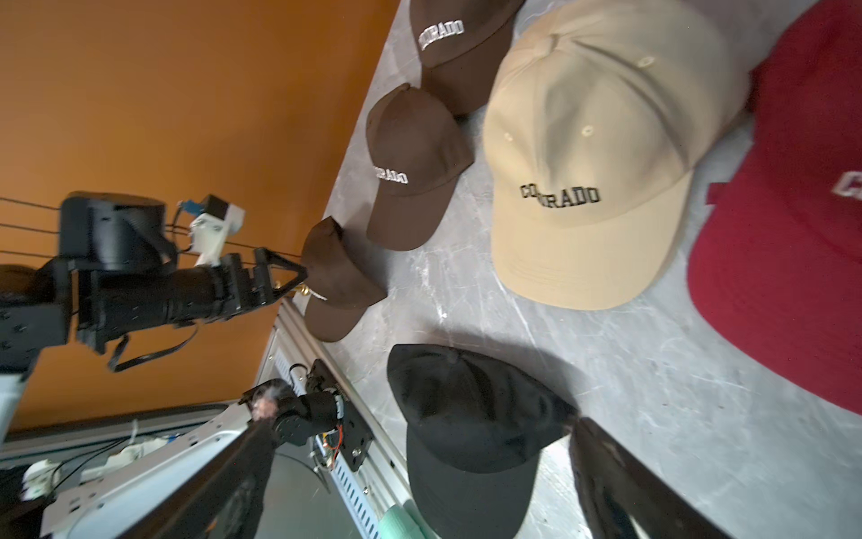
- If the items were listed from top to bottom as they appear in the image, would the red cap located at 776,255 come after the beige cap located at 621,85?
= yes
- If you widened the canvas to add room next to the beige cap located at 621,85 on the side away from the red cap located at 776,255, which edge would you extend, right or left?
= left
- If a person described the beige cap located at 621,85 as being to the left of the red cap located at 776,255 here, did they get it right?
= yes
